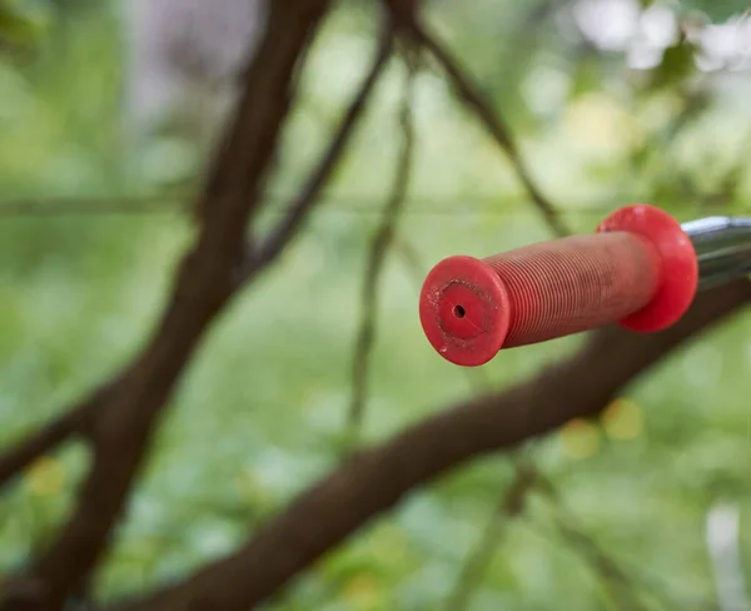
<question>Which is farther from the spot the photo was taken from, the thin twig near 376,266 or the red bicycle grip near 562,287?</question>
<answer>The thin twig.</answer>
<question>What distance is the surface at 541,309 from the camera at?</question>
<answer>42.6 cm.</answer>
<question>Estimate how far from the lens the surface at 471,322 is.</question>
<answer>41.0 cm.</answer>
<question>How far off is the surface at 110,448 from whoever took this picture?</question>
<answer>93.1 cm.</answer>
<question>What's the camera depth reading for the surface at 712,229?</question>
<answer>49.1 cm.</answer>
<question>What distance is there between the red bicycle grip near 562,287 and the thin twig near 376,266?</question>
<answer>42.2 cm.</answer>
